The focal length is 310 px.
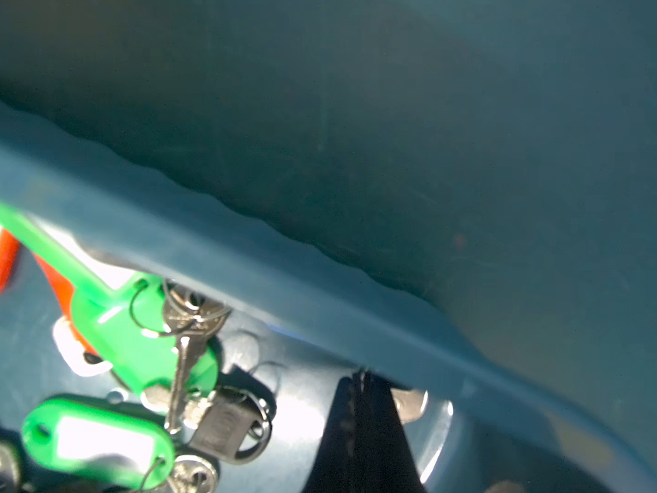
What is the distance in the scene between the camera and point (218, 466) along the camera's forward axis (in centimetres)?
11.2

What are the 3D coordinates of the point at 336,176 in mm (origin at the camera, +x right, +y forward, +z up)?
(3, 95, 21)

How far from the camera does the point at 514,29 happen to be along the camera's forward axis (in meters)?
0.089

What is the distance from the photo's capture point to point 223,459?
4.25 inches

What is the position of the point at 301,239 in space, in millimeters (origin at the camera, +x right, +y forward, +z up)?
(-8, 98, 2)

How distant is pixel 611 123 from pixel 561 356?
7.6cm

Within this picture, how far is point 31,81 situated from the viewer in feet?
0.297

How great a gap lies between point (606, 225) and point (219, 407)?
0.453ft

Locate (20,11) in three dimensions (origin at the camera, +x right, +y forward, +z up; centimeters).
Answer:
(-8.5, 8.8, 6.1)

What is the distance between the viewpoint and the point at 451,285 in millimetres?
102

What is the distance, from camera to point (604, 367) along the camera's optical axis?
0.109 metres

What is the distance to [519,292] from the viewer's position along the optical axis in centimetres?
10.3

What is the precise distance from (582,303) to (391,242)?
0.235 feet

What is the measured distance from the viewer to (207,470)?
11.0 centimetres

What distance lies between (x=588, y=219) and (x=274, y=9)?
11.8 centimetres

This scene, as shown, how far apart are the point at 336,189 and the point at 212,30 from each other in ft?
0.183

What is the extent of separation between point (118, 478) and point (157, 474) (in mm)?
11

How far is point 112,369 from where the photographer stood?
0.100 m
